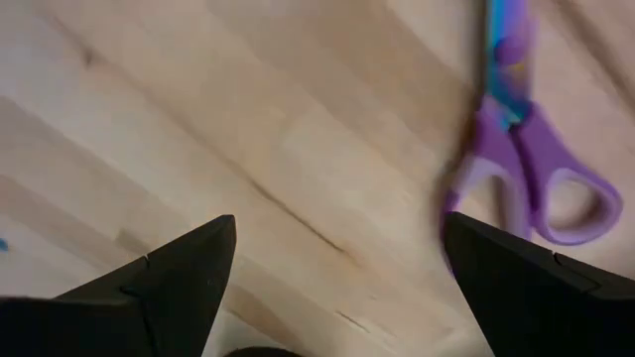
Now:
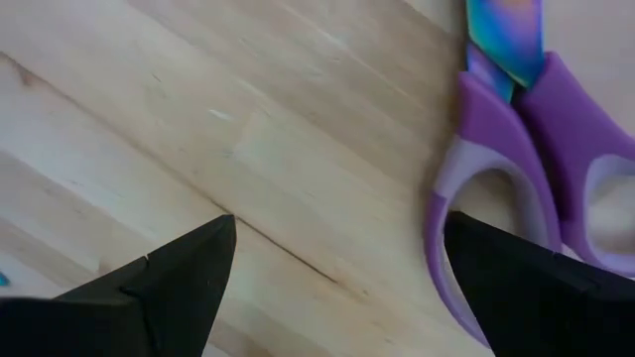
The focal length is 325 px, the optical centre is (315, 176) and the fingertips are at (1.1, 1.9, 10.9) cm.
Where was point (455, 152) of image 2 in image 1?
[468, 164]
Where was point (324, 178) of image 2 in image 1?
[351, 170]
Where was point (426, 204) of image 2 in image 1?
[439, 199]
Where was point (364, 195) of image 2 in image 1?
[382, 186]
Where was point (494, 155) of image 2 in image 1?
[496, 167]
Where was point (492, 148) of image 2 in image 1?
[495, 162]
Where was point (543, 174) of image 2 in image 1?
[524, 179]
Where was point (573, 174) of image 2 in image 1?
[542, 178]
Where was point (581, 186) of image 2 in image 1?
[545, 187]
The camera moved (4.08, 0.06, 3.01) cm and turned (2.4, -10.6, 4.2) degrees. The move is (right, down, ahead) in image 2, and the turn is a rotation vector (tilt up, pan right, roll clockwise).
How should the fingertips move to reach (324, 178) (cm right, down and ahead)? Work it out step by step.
Same point in image 1: (351, 170)
Lens distortion: small
Corrected for the turn = (351, 170) rotated by (-2.4, 10.6, -4.2) degrees = (414, 179)
Shift in x = 414 - 324 = 90 px
Pixels from centre = 414 - 315 = 99 px
Depth = (focal length · move right - pixels from centre · move ahead) / shift = (325 · 4.08 - 99 · 3.01) / 90 = (1326 - 297.99) / 90 = 1028.01 / 90 = 11.4 cm
Right of the camera = (x - centre x) · depth / focal length = (324 - 315) · 11.4 / 325 = 0.3 cm
Down from the camera = (y - centre y) · depth / focal length = (178 - 176) · 11.4 / 325 = 0.1 cm
Offset = (right, down, depth) - fingertips = (0.3, 0.1, 11.4) - (1.1, 1.9, 10.9) = (-0.8, -1.8, 0.5) cm
Between the fingers? maybe
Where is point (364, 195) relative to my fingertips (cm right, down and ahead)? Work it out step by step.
Same point in image 1: (382, 186)
Lens distortion: small
Corrected for the turn = (382, 186) rotated by (-2.4, 10.6, -4.2) degrees = (449, 193)
Shift in x = 449 - 364 = 85 px
Pixels from centre = 449 - 315 = 134 px
Depth = (focal length · move right - pixels from centre · move ahead) / shift = (325 · 4.08 - 134 · 3.01) / 85 = (1326 - 403.34) / 85 = 922.66 / 85 = 10.9 cm
Right of the camera = (x - centre x) · depth / focal length = (364 - 315) · 10.9 / 325 = 1.6 cm
Down from the camera = (y - centre y) · depth / focal length = (195 - 176) · 10.9 / 325 = 0.6 cm
Offset = (right, down, depth) - fingertips = (1.6, 0.6, 10.9) - (1.1, 1.9, 10.9) = (0.5, -1.3, 0.0) cm
Between the fingers? maybe
